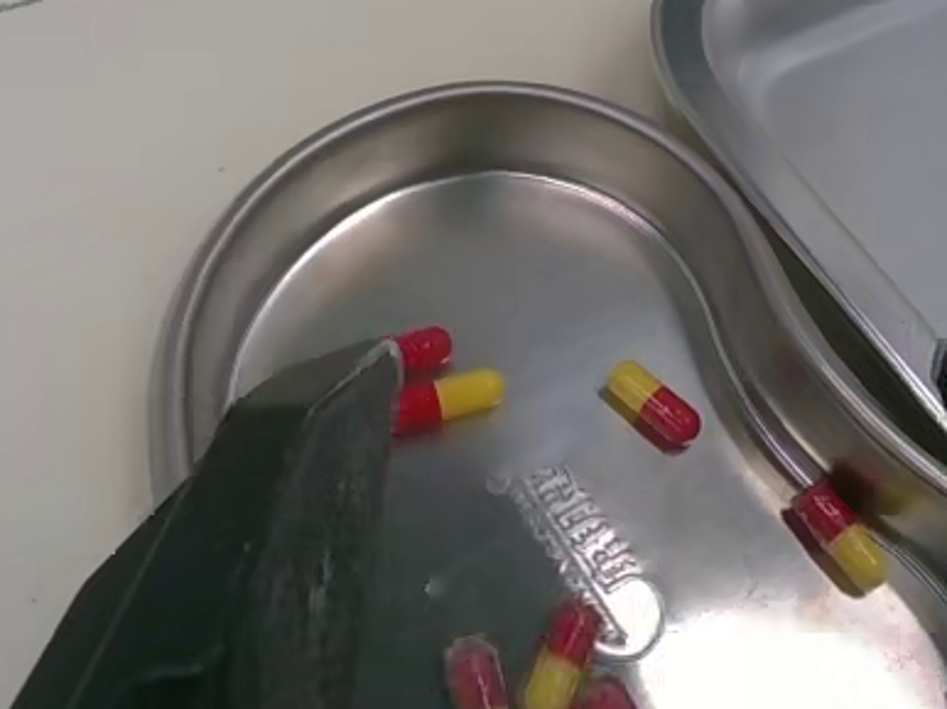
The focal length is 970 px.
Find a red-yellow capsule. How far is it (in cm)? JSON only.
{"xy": [639, 388], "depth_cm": 18.2}
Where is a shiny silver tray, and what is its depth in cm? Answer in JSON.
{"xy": [533, 219], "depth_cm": 19.8}
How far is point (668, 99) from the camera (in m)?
0.197
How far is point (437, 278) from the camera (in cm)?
19.1
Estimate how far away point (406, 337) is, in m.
0.179
